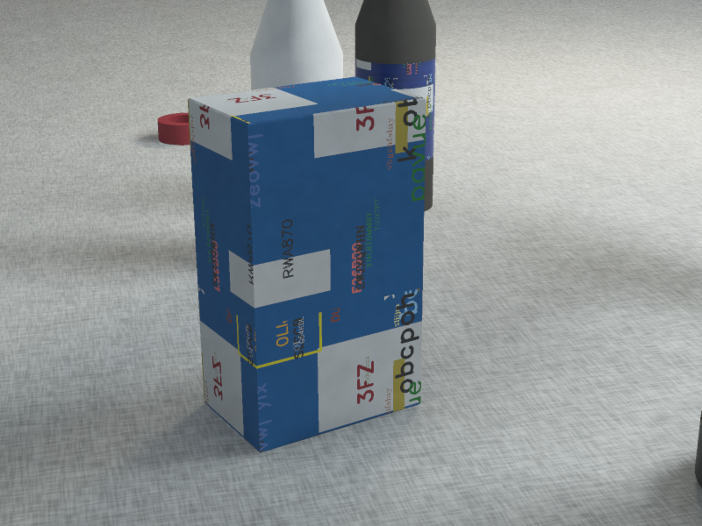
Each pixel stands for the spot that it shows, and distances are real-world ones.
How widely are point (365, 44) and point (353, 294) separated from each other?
0.34 meters

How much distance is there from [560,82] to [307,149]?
2.882ft

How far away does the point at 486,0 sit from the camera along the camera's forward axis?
1975mm

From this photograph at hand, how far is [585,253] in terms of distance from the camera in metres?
0.80

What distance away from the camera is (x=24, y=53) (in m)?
1.52

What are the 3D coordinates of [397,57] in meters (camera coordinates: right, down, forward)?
(0.033, -0.148, 0.835)

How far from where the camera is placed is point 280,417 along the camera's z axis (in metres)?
0.54

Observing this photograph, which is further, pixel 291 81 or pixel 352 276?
pixel 291 81

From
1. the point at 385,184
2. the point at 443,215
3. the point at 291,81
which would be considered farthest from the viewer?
the point at 443,215

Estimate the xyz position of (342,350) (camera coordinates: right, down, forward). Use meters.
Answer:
(-0.004, 0.041, 0.552)

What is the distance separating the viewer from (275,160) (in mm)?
502

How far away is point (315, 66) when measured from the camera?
0.73m

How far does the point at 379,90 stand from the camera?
1.803 feet

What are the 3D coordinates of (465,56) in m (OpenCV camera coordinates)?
(0.147, -0.264, 1.490)

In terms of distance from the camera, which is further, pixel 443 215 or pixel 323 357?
pixel 443 215

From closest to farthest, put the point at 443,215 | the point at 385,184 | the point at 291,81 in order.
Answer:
the point at 385,184 < the point at 291,81 < the point at 443,215

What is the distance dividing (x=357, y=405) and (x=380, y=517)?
0.275 ft

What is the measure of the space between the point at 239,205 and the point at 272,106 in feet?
0.16

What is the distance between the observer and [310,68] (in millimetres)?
726

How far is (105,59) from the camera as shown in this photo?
1.49 m

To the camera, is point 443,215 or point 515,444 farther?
point 443,215

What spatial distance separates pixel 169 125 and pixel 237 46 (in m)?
0.52

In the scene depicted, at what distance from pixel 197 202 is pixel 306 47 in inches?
8.21
